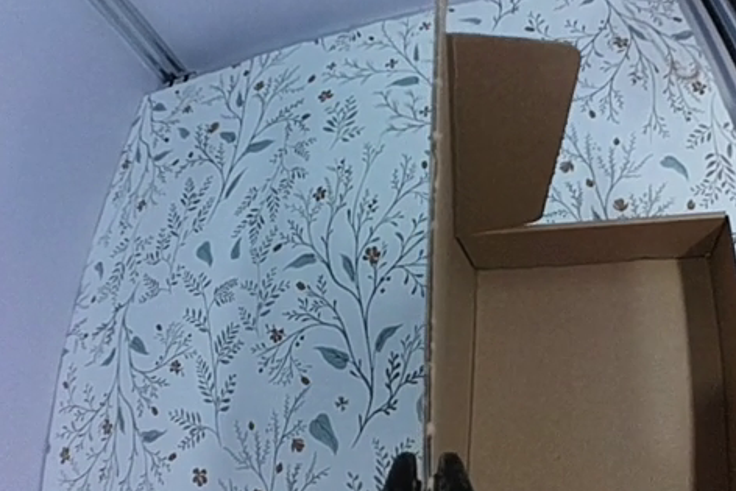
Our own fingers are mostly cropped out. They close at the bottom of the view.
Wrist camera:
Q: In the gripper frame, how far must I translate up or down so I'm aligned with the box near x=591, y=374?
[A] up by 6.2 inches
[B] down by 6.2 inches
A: [B]
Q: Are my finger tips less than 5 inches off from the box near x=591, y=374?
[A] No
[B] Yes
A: [A]
